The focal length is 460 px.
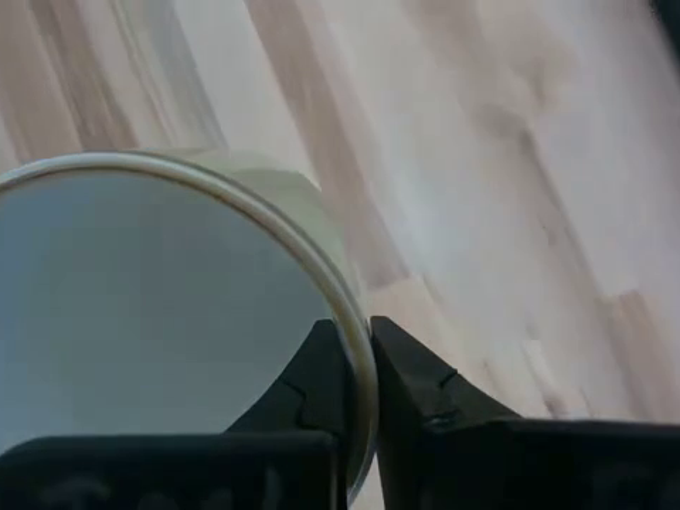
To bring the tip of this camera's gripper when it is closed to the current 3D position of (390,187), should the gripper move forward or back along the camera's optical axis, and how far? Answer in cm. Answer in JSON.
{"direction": "forward", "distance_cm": 18.0}

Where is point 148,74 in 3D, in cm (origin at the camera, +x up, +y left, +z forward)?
(11.8, 12.6, 29.0)

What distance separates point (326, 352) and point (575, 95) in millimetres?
281

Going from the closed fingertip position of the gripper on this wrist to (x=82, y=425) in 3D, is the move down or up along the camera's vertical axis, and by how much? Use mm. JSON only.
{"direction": "down", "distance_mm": 18}

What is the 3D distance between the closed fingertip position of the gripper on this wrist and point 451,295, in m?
0.19

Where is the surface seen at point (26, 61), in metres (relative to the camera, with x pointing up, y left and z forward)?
(0.130, 0.210, 0.289)

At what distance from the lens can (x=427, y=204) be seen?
0.29 metres

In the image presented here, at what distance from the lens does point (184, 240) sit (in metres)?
0.08

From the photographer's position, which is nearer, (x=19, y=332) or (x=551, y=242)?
(x=19, y=332)

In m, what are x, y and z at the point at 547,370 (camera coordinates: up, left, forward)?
(-0.069, -0.124, 0.286)

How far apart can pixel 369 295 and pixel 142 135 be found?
0.18 metres

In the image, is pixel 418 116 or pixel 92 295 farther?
pixel 418 116

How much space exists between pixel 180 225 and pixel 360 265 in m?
0.21

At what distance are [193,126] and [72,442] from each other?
0.928ft

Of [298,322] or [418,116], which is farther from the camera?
[418,116]

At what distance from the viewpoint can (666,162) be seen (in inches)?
11.55

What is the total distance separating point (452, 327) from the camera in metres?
0.29

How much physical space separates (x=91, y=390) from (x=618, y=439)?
96 mm

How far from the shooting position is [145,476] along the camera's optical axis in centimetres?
3.5

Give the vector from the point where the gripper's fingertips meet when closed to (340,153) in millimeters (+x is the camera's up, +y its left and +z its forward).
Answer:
(83, 1, 181)

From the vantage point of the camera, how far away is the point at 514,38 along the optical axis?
0.970ft

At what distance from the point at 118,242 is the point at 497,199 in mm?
251

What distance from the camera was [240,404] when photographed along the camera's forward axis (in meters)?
0.09

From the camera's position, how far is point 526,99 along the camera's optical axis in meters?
0.29

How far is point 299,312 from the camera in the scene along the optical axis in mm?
87
